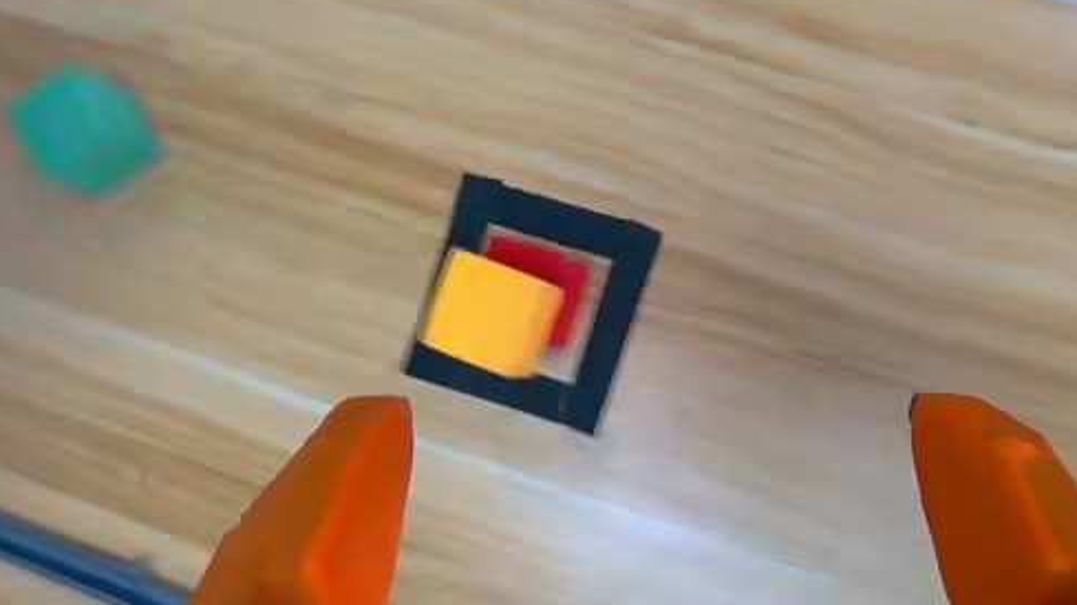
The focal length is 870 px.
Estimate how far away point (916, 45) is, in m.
0.39
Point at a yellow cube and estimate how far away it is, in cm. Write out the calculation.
Position in the image: (493, 314)
Edges: (472, 362), (509, 267)
Size in pixels = sqrt((509 - 472)**2 + (362 - 267)**2) = 102 px
Actual size ~ 4.0 cm
Depth = focal length * actual size / size in pixels = 870 * 4.0 / 102 = 34.1 cm
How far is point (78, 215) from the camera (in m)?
0.45
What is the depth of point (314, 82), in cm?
42.7
